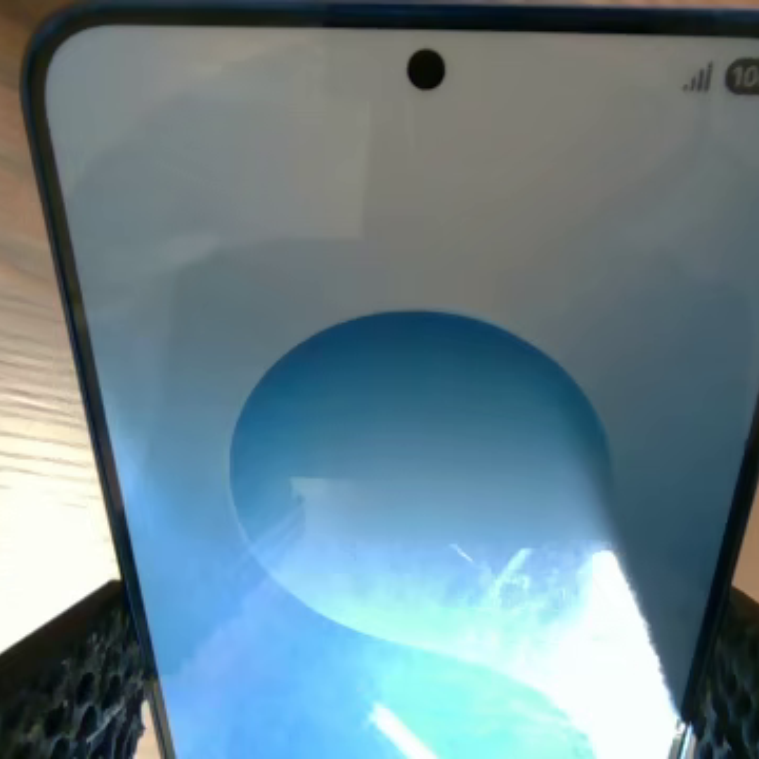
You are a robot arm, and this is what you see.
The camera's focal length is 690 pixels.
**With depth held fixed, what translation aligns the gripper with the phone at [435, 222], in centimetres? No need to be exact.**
right: 0 cm and up: 6 cm

